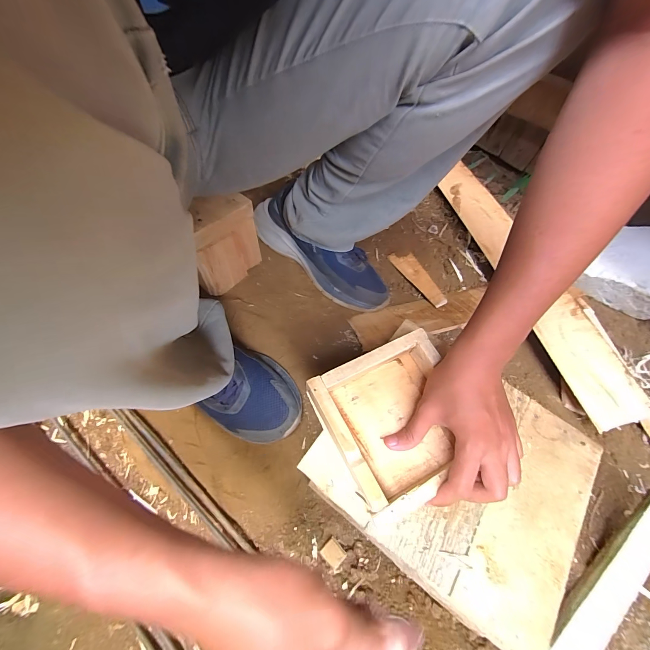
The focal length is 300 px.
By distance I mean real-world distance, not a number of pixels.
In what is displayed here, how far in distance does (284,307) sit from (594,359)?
0.508 meters

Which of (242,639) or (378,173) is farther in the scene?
(378,173)

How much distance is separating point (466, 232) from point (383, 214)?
0.366m

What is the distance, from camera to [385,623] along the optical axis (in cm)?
19.9

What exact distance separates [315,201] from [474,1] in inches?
12.02

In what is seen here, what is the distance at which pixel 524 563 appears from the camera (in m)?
0.297

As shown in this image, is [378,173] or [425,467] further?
[378,173]

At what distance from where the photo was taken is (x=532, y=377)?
0.528m

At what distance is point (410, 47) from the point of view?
0.222 m

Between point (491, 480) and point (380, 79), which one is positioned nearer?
point (380, 79)

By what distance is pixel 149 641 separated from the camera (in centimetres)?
37.7

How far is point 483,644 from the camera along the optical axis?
328 millimetres

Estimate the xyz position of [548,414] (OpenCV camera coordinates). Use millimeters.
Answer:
(268, 107, 366)

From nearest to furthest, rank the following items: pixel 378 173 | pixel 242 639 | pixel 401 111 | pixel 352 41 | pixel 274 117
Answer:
pixel 242 639 → pixel 352 41 → pixel 401 111 → pixel 274 117 → pixel 378 173

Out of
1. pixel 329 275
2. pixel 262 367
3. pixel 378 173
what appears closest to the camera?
pixel 378 173

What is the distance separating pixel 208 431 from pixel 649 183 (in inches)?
21.20

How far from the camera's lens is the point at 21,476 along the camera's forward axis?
16.6 cm

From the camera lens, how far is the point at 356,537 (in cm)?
38.6

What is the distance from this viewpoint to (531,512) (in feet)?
1.042

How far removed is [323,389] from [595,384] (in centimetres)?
44.3

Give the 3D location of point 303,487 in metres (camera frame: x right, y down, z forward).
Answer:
(-0.028, 0.216, 0.406)

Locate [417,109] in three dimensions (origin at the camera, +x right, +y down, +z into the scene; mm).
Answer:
(82, -190, 268)

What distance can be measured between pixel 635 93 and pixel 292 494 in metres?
0.492
